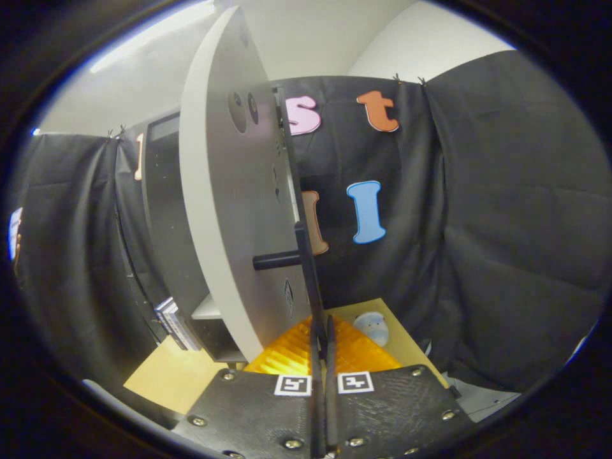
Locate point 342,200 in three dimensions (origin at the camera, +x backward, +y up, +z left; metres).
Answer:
(-0.813, 0.133, -0.141)

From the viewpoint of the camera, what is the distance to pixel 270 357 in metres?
0.089

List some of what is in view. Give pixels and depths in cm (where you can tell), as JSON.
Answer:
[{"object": "light wooden table", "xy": [176, 376]}, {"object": "grey cabinet", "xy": [163, 210], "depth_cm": 45.8}, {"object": "small pale soft toy", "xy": [372, 326], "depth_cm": 63.0}]

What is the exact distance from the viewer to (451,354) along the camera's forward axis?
0.747 meters

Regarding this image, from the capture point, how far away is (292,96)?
71.6cm

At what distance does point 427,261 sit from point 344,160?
64.4 centimetres

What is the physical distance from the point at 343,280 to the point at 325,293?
4.18 inches

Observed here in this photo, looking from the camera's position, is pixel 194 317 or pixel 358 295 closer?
pixel 194 317

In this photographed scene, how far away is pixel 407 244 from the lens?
0.838 metres

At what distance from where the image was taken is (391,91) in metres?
0.701

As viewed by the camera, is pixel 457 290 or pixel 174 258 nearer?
pixel 174 258

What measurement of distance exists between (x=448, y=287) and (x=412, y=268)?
253 millimetres

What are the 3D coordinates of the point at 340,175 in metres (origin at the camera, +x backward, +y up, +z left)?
(-0.791, 0.245, -0.131)

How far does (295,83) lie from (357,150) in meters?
0.461

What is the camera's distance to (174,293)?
1.388 ft

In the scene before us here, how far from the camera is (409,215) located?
0.814 meters

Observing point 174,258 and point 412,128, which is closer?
point 174,258

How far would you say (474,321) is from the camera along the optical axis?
620 mm
